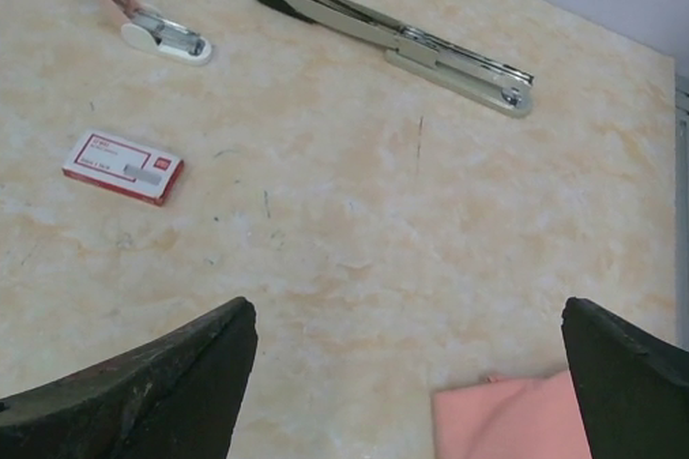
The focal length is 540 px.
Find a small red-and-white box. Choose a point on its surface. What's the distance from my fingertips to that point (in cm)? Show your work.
Where the fingertips would meet: at (412, 305), depth ≈ 14.9 cm
Small red-and-white box: at (109, 161), depth ≈ 38.1 cm
Forward = object depth - fingertip depth = 38.1 - 14.9 = 23.2 cm
Right of the fingertips ≈ -22.4 cm
Down from the fingertips ≈ -7.2 cm
Total distance = √(forward² + right² + down²) = √(23.2² + (-22.4)² + (-7.2)²) = 33.0 cm
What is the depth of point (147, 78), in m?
0.428
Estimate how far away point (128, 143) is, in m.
0.391
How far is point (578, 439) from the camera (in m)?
0.383
